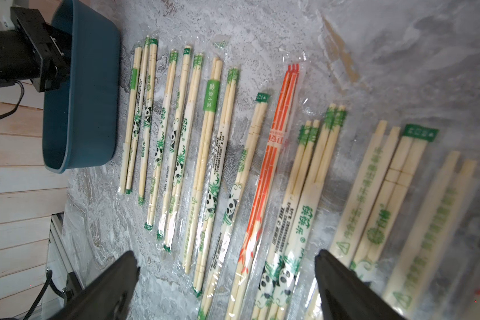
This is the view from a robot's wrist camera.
Find the gripper displacement, left-right and up-down in the camera view, that aligns it with the shallow dark teal plastic tray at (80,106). No need to be exact.
Left: 20 centimetres; up: 3 centimetres

What's the forward offset of the shallow dark teal plastic tray from the fingertips along the tool axis? No need to be exact.
~19 centimetres

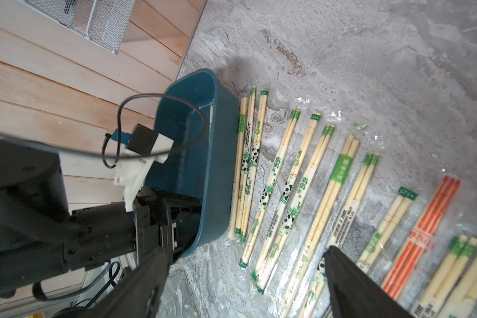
What's the forward offset of the shallow dark teal plastic tray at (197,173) from the fingertips along the tool axis? No need to be exact.
~22 centimetres

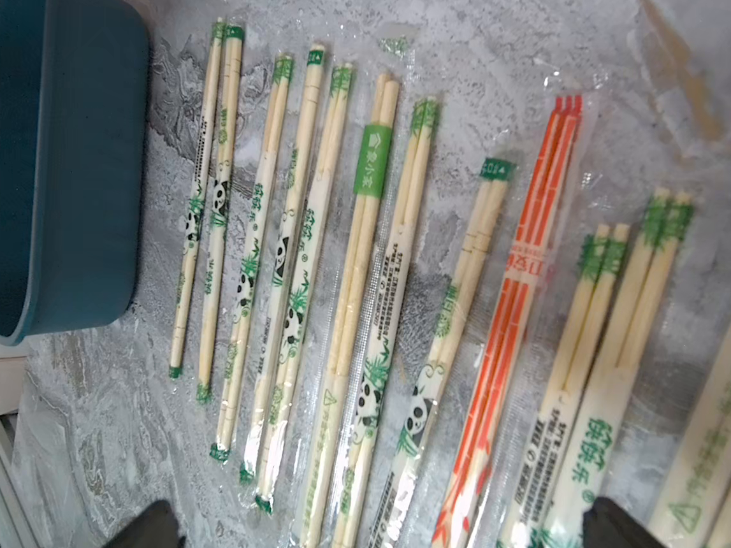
What's the forward offset of the shallow dark teal plastic tray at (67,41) from the fingertips along the tool axis? No need to be exact.
~22 centimetres

